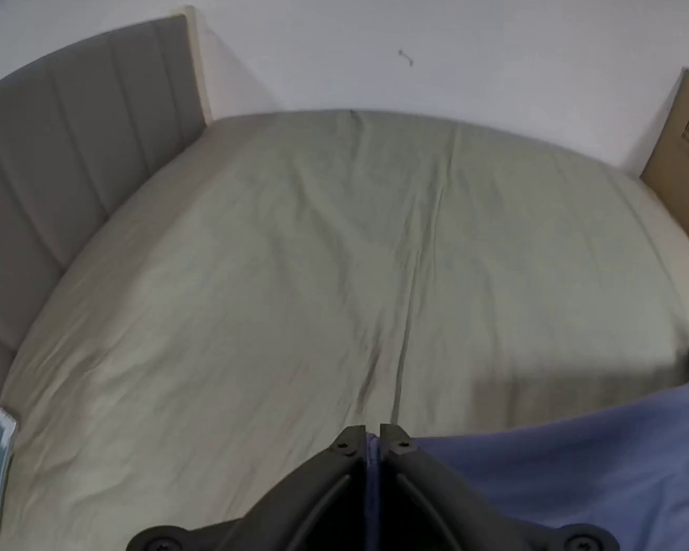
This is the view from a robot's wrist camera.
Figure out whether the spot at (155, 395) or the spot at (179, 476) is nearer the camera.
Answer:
The spot at (179, 476).
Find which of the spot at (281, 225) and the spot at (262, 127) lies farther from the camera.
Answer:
The spot at (262, 127).
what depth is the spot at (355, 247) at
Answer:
Around 0.363 m.
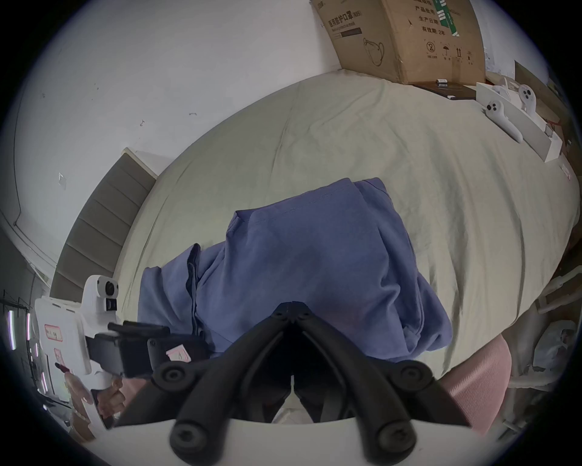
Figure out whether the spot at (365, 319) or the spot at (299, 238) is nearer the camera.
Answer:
The spot at (365, 319).
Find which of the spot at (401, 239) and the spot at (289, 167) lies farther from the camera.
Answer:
The spot at (289, 167).
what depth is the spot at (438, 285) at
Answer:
Around 0.112 m.
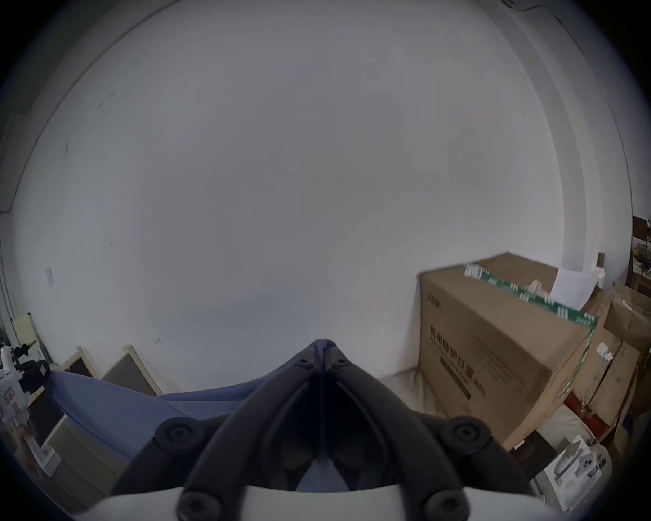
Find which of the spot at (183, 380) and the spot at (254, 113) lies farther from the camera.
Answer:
The spot at (183, 380).
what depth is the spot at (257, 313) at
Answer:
Around 0.734 m.
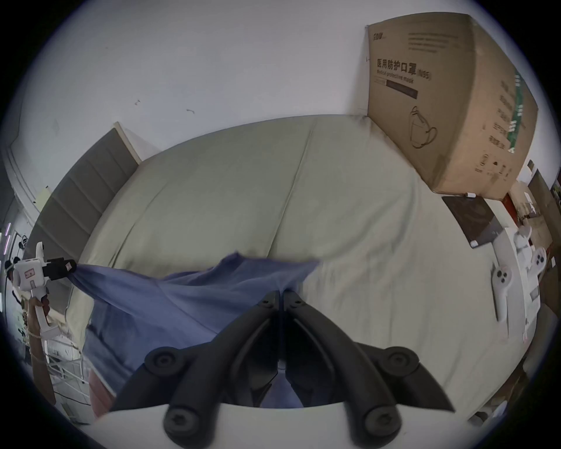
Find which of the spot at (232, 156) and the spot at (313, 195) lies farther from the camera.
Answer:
The spot at (232, 156).
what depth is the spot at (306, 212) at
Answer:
Around 0.325 m.
